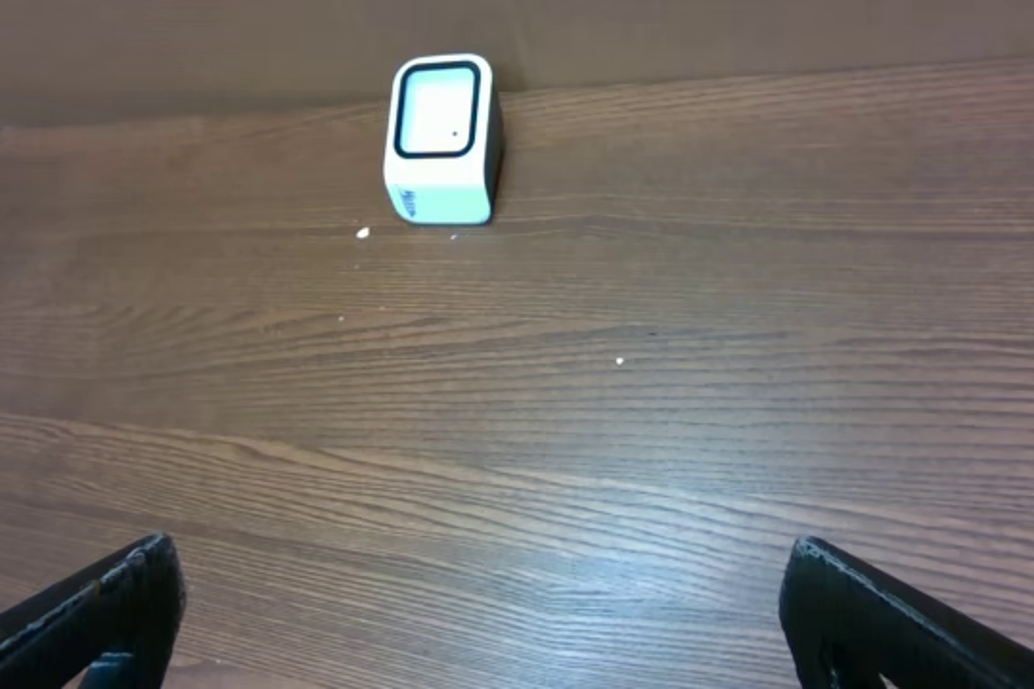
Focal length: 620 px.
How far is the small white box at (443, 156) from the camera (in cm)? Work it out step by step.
Real size ≈ 13.8 cm
Opposite edges: (443, 56), (443, 222)
Apparent size = 222 − 56 = 166 px
Distance = focal length × real size ÷ apparent size = 620 × 13.8 ÷ 166 = 51.5 cm
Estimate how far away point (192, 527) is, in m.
0.493
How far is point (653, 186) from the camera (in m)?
0.525
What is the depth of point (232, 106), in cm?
71.1
